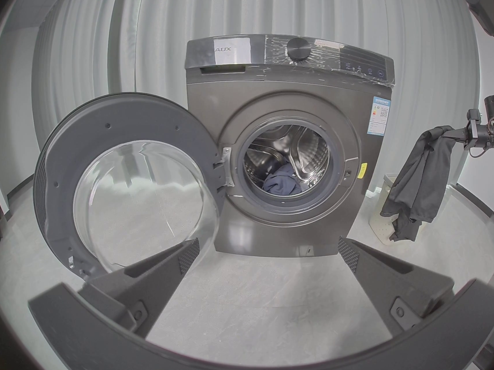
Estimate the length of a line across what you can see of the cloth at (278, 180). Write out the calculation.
Physical span: about 10.4 cm
Opposite edges: (275, 171), (285, 195)
Apparent span = sqrt((285 - 275)^2 + (195 - 171)^2) = 26 px
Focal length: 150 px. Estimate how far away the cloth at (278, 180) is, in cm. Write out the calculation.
Distance from the camera = focal length * physical span / apparent span = 150 * 10.4 / 26 = 60.0 cm
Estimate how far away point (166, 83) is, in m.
0.817
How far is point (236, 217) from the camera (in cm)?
52.9
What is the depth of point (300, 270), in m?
0.571
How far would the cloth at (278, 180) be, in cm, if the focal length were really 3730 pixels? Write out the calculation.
Distance from the camera = focal length * physical span / apparent span = 3730 * 10.4 / 26 = 1492.0 cm
